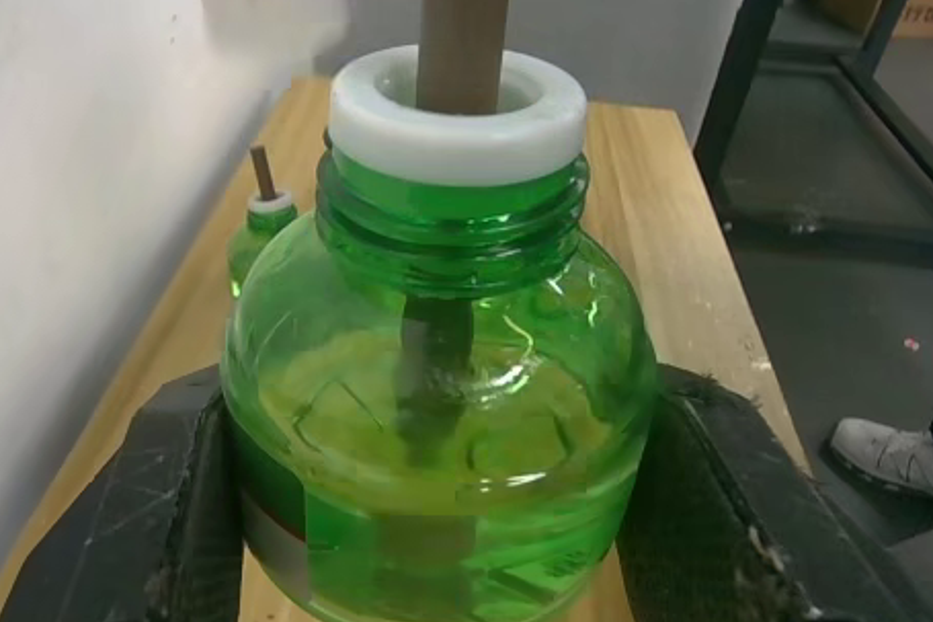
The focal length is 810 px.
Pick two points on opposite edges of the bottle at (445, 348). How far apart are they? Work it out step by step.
Real size: about 4.1 cm
Opposite edges: (245, 292), (652, 406)
Size in the image = sqrt((652 - 245)^2 + (406 - 292)^2) = 423 px
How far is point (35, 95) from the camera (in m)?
0.308
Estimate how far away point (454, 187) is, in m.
0.065
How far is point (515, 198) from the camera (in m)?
0.066
